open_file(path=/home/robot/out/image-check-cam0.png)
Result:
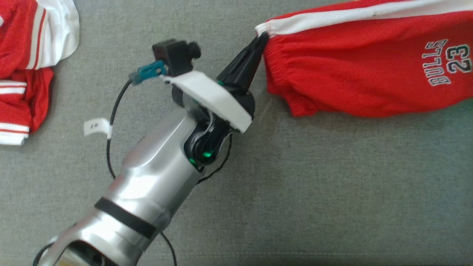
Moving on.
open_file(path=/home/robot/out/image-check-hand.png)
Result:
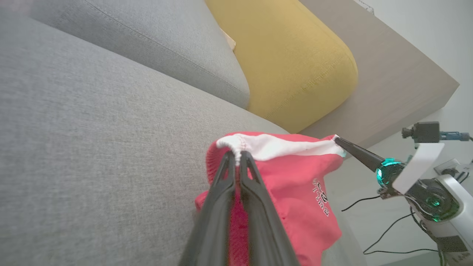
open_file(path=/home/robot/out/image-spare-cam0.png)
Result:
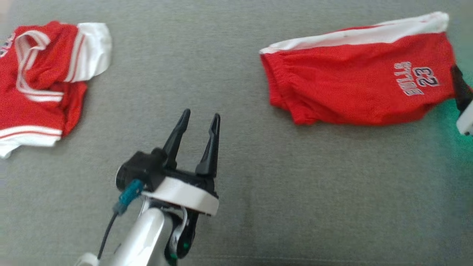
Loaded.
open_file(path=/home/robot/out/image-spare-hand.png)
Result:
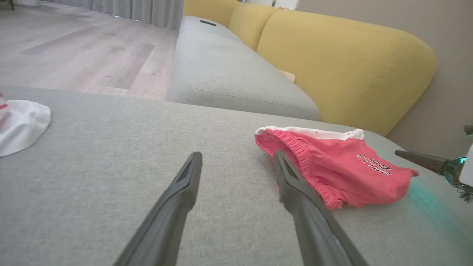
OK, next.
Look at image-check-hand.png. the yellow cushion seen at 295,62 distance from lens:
25.2 in.
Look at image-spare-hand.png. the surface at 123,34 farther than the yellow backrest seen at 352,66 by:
55.0 in.
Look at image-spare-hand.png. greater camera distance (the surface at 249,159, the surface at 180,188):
The surface at 249,159.
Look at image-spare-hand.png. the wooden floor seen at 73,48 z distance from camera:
53.7 in.
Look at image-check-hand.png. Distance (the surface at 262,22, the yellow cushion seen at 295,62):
11.5 in.
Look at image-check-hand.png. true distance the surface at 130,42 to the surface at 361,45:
36.3 in.
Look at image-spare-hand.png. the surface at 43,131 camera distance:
8.0 in.
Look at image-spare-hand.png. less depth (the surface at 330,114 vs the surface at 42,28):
The surface at 330,114.
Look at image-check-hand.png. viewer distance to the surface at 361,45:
31.1 in.
